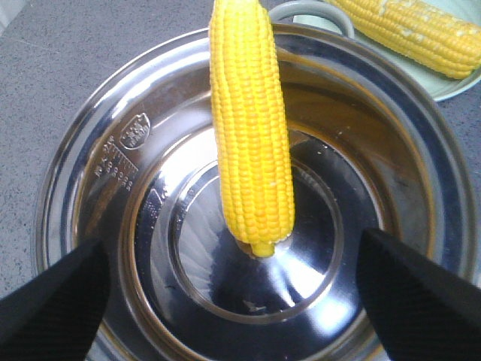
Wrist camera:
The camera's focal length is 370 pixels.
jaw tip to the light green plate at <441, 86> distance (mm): 327
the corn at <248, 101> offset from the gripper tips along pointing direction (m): 0.124
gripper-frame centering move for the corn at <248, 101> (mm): 12 right / 24 up
